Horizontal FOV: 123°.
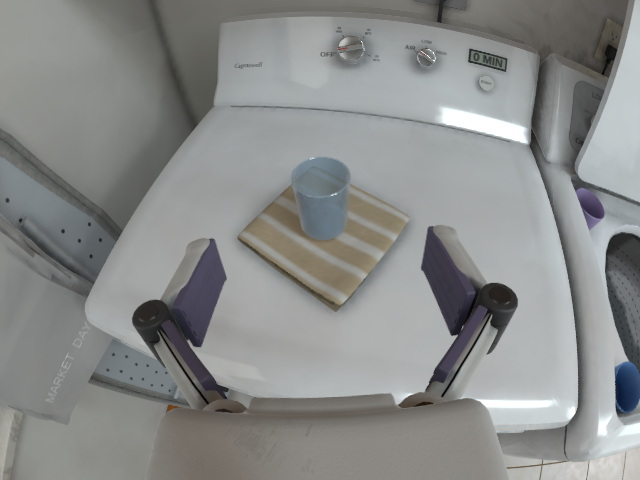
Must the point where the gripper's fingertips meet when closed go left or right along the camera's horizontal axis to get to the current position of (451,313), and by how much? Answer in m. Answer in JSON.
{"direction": "right", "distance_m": 0.049}

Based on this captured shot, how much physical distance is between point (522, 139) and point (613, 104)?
20.1cm

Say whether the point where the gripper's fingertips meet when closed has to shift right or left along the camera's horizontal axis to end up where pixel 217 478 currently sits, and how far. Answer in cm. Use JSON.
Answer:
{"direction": "left", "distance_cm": 1.9}

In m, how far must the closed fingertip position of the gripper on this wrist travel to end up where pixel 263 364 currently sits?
0.20

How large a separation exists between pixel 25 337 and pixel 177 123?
0.75 meters

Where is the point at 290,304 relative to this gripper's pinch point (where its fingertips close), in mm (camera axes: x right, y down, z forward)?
(-33, 64, 183)

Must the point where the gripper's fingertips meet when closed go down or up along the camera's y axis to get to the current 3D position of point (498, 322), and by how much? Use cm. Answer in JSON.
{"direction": "down", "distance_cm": 2.2}

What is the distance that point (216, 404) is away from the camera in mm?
64

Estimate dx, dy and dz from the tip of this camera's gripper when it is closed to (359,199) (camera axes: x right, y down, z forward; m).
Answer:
(0.050, -0.059, 0.247)

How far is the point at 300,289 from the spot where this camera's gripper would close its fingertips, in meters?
0.20

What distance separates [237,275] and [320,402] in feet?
0.99

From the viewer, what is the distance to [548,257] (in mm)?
325

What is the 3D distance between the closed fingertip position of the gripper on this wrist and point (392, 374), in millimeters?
196

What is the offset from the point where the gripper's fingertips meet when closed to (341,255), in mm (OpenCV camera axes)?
(24, 12, 202)

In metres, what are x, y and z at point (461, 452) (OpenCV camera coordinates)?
(0.025, 0.038, 0.040)

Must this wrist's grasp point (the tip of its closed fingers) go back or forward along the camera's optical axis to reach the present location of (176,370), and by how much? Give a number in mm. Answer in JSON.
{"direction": "back", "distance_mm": 56}

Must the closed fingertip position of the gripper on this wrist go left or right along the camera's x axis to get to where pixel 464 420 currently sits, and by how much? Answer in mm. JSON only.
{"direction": "right", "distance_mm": 27}

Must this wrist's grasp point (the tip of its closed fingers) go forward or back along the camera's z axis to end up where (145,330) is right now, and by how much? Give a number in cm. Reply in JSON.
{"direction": "back", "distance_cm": 5.1}

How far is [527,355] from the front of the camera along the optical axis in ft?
0.86

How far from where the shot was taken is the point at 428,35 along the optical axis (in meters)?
0.43
